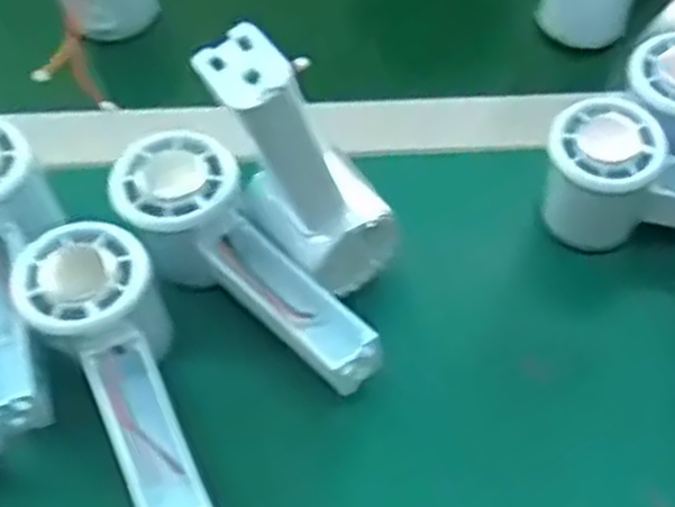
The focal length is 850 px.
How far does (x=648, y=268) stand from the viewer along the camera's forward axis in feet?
1.431

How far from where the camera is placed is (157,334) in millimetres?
431

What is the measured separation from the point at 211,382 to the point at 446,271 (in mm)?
132

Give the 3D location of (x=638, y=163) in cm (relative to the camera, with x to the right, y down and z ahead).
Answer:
(14.6, -4.4, 40.6)

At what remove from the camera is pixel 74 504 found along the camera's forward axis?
39.8 cm

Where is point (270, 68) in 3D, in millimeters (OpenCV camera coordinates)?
(-23, -66, 327)

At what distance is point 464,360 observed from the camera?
439 mm

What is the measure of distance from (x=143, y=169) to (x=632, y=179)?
23.4 centimetres

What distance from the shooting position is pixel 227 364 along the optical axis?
1.439ft

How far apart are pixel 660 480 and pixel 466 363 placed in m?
0.115

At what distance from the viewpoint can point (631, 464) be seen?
0.403 meters

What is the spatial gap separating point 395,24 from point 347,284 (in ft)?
2.630

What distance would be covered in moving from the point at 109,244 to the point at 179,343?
61mm

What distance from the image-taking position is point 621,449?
40.6cm

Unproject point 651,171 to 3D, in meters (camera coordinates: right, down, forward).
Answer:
(0.154, -0.040, 0.407)

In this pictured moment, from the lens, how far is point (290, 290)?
0.424 meters

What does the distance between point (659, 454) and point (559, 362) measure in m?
0.069

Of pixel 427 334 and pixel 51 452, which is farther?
pixel 427 334

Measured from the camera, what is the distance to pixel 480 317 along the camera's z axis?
1.449ft
